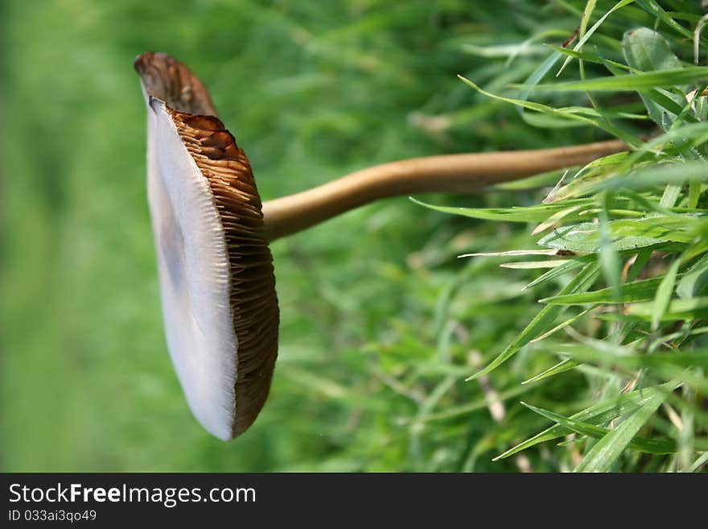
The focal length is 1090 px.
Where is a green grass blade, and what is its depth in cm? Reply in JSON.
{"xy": [543, 317], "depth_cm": 19.8}
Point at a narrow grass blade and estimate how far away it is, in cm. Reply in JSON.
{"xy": [619, 437], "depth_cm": 19.6}
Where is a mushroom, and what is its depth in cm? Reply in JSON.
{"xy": [243, 229], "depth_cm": 19.3}
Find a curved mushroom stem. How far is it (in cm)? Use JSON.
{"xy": [421, 182], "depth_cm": 22.8}
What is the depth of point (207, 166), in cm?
19.2
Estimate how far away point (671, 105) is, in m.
0.196
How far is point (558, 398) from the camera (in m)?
0.270
